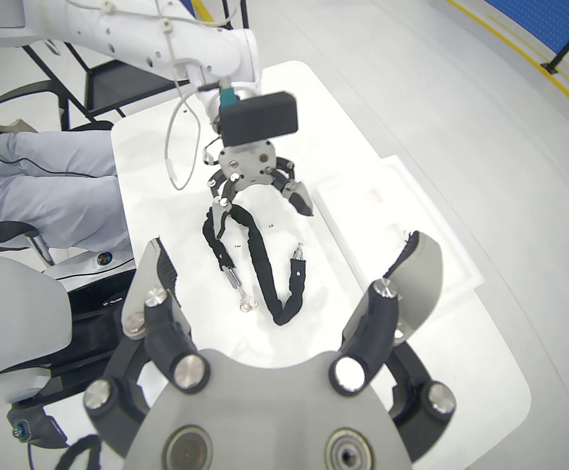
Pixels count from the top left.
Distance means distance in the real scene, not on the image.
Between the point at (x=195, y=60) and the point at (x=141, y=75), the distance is 101.5 centimeters.
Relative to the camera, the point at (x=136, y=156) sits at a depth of 52.3 centimeters.
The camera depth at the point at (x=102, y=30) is 22.2 centimeters.
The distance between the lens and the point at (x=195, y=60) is 24.3 centimeters.
